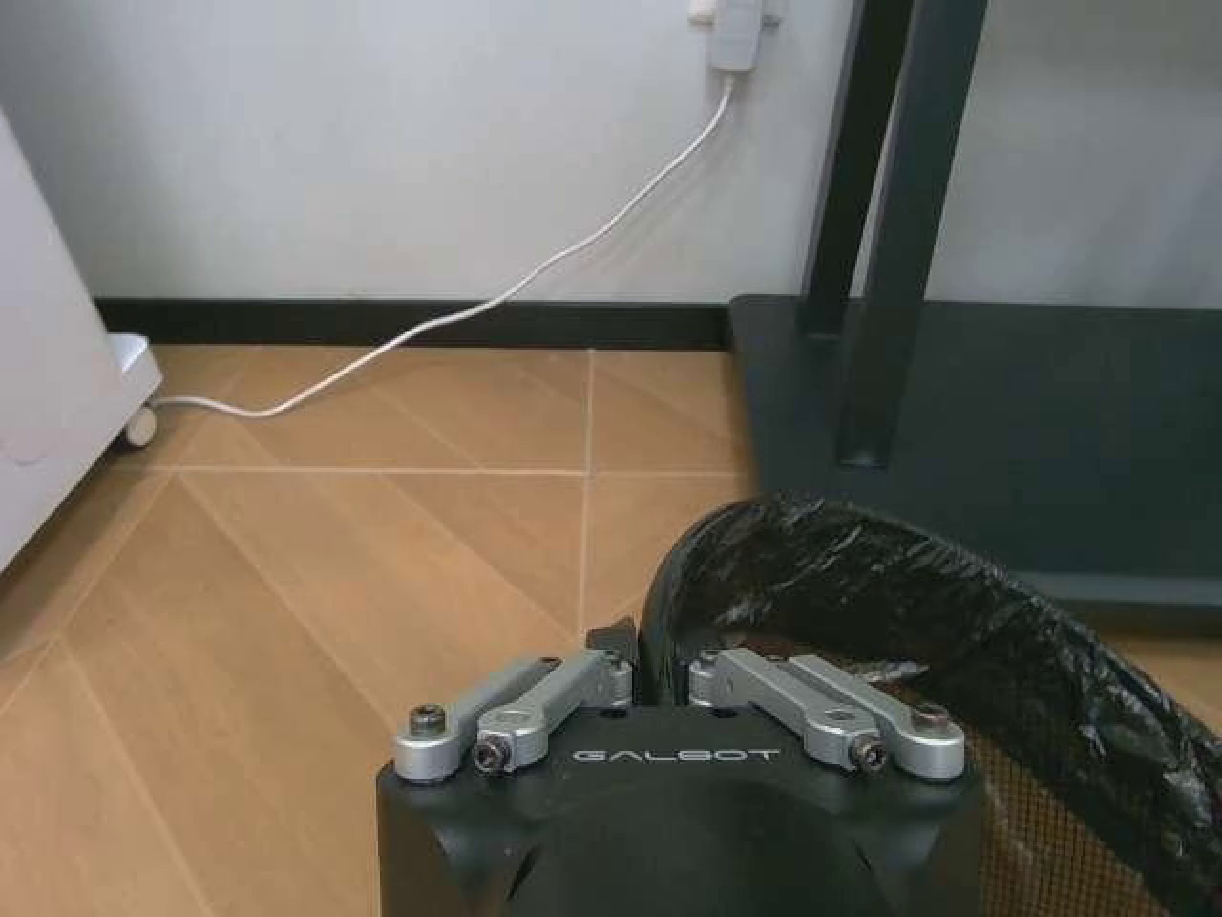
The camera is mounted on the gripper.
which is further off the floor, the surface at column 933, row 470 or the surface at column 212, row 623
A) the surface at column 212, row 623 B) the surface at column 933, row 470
B
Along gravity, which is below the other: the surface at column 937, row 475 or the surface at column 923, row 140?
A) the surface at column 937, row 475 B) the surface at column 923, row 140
A
